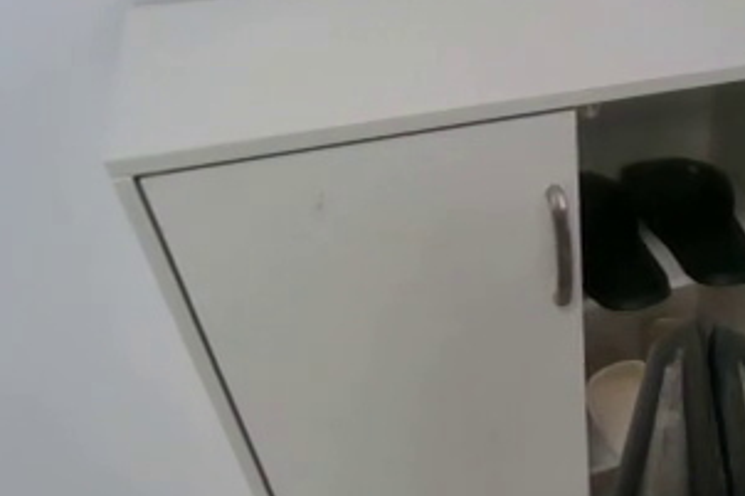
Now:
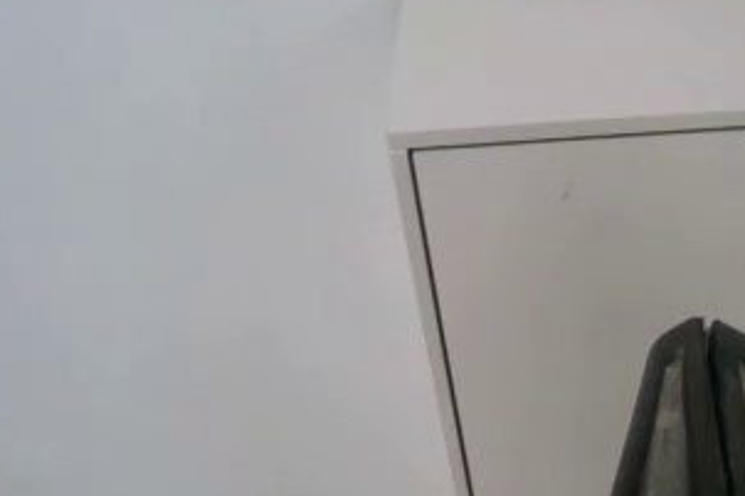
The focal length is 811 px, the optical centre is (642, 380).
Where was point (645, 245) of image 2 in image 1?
[414, 248]
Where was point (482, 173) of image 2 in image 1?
[221, 194]
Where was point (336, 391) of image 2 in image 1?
[136, 444]
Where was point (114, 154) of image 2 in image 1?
out of view
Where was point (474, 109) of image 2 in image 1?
[204, 129]
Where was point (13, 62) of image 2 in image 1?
out of view
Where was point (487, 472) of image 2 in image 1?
out of view
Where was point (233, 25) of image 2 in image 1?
out of view
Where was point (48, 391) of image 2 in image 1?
out of view
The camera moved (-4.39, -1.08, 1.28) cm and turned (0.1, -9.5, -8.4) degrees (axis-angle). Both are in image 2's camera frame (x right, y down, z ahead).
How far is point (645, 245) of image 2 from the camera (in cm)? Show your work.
Match in image 1: (414, 248)
Lens distortion: small
Without the rotation = (414, 248) rotated by (-0.1, 9.5, 8.4) degrees = (574, 232)
Parallax in x = 574 − 645 = -71 px
Pixels from centre = 574 − 642 = -68 px
Depth = (focal length × move right − pixels from centre × move ahead) ÷ parallax = (811 × (-4.39) − (-68) × 1.28) ÷ (-71) = (-3560.29 − (-87.04)) ÷ (-71) = -3473.25 ÷ (-71) = 48.9 cm
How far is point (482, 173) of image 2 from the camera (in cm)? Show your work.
Match in image 1: (221, 194)
Lens distortion: small
Without the rotation = (221, 194) rotated by (-0.1, 9.5, 8.4) degrees = (408, 161)
Parallax in x = 408 − 482 = -74 px
Pixels from centre = 408 − 642 = -234 px
Depth = (focal length × move right − pixels from centre × move ahead) ÷ parallax = (811 × (-4.39) − (-234) × 1.28) ÷ (-74) = (-3560.29 − (-299.52)) ÷ (-74) = -3260.77 ÷ (-74) = 44.1 cm
